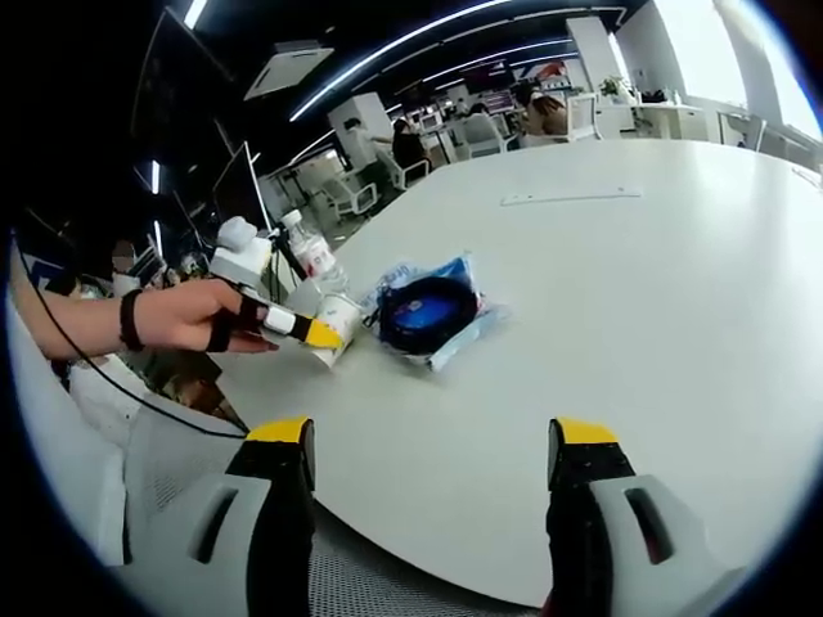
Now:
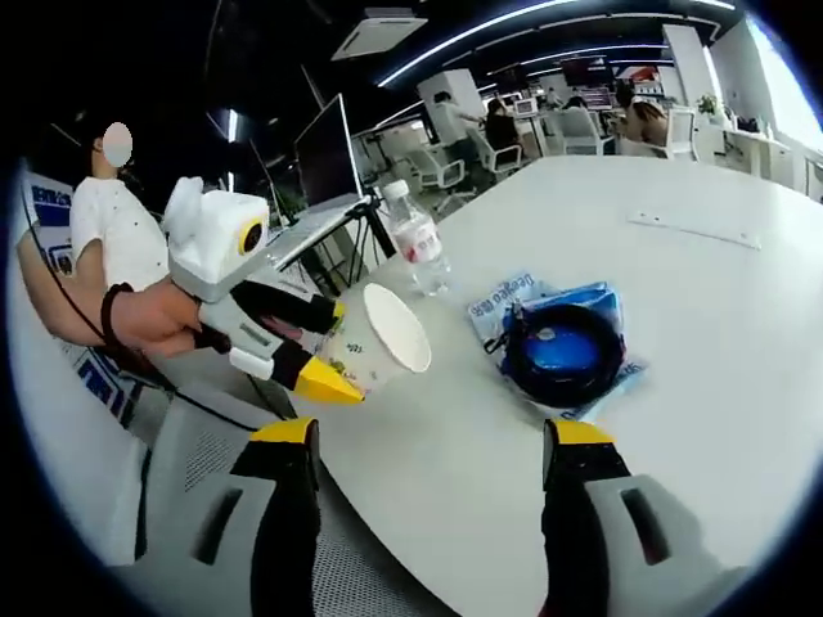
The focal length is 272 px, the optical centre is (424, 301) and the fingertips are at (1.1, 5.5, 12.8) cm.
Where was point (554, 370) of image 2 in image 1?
[419, 329]
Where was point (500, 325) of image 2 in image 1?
[376, 305]
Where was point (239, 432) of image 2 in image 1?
[208, 439]
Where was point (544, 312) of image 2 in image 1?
[409, 288]
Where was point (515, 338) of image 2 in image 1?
[385, 312]
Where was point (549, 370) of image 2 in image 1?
[415, 330]
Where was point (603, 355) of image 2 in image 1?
[458, 309]
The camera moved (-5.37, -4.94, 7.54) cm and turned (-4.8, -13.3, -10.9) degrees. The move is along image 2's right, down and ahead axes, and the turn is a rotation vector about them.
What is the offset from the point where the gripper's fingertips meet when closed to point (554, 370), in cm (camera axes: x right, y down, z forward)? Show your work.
Same point in image 1: (419, 329)
Lens distortion: too large to triangulate
Depth by eye ~ 20.8 cm
Right of the camera ~ 11.2 cm
Down from the camera ~ 6.0 cm
From the fingertips = (right, down, depth) - fingertips = (11.2, 6.0, 20.8) - (1.1, 5.5, 12.8) = (10.1, 0.5, 8.0) cm
If I closed now, would that point be between the fingertips? no
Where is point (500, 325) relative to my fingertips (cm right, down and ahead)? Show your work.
Same point in image 1: (376, 305)
Lens distortion: too large to triangulate
Depth by eye ~ 25.4 cm
Right of the camera ~ 7.4 cm
Down from the camera ~ 2.4 cm
From the fingertips = (right, down, depth) - fingertips = (7.4, 2.4, 25.4) - (1.1, 5.5, 12.8) = (6.3, -3.1, 12.6) cm
If I closed now, would that point be between the fingertips? no
